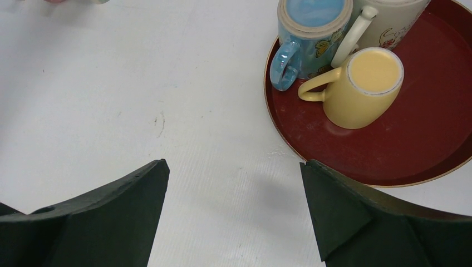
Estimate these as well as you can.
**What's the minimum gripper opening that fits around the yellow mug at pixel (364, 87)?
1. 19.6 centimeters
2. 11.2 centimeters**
2. 11.2 centimeters

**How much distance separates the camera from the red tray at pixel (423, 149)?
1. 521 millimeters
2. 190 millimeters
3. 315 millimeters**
3. 315 millimeters

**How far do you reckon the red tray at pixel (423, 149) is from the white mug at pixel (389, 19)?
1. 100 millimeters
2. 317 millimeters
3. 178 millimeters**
3. 178 millimeters

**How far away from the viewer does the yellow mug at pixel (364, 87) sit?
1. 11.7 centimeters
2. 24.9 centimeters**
2. 24.9 centimeters

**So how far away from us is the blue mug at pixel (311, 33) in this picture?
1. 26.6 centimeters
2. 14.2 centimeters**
1. 26.6 centimeters

